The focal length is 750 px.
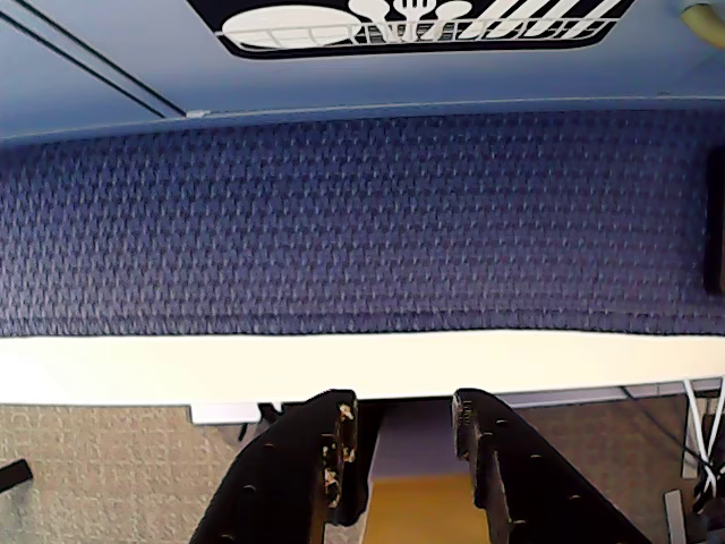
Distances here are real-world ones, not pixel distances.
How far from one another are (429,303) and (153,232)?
94mm

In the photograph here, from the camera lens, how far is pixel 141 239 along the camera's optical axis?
0.241 meters

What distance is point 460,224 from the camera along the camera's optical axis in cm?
24.1

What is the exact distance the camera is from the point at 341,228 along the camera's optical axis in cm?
24.0

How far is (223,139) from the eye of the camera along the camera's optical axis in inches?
9.34

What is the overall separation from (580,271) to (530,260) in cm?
1.7

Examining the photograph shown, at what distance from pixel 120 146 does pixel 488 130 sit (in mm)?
120

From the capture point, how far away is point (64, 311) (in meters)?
0.247

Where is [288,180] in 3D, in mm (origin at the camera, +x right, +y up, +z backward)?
(-32, 28, -239)

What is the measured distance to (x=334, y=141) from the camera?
238 mm

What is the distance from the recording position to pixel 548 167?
239 mm

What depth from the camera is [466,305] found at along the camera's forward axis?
244 millimetres

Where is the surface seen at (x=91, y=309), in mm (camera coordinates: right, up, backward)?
(-101, -14, -246)

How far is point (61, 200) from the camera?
0.241m

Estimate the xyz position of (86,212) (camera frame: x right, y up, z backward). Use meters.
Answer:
(-0.100, 0.018, -0.241)

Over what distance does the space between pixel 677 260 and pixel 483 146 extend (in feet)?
0.245

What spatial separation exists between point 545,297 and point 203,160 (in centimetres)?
12.0

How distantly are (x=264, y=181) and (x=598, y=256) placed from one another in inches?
4.38
